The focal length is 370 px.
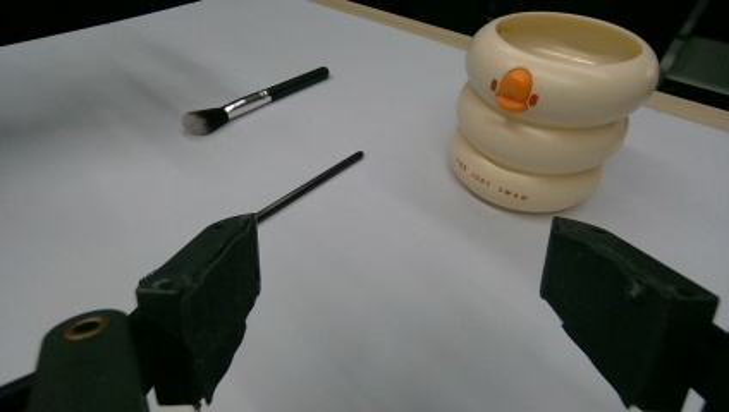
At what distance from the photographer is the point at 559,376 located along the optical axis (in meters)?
0.17

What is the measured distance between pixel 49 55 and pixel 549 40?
0.52 metres

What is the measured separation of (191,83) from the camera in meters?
0.37

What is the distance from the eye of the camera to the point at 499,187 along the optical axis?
0.755 feet

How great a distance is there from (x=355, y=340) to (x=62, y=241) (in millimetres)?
192

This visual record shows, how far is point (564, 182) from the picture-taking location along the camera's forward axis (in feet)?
0.72

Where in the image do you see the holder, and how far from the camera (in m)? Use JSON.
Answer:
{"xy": [545, 110], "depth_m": 0.187}

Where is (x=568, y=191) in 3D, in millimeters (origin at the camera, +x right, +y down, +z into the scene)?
(123, -10, 223)

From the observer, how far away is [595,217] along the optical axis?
0.24 m

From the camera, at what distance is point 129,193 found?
0.852ft

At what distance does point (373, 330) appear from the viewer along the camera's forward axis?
0.612 feet

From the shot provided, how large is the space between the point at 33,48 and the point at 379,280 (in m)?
0.51

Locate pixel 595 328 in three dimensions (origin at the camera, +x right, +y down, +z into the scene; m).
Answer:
(0.050, 0.026, 0.080)

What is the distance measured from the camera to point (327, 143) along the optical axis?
0.982 ft

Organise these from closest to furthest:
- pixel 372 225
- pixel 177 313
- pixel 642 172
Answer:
pixel 177 313
pixel 372 225
pixel 642 172

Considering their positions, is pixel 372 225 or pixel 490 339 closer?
pixel 490 339

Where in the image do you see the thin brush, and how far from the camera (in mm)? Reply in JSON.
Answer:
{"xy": [310, 184], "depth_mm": 259}

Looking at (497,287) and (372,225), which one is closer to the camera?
(497,287)

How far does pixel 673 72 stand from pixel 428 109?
4.753ft
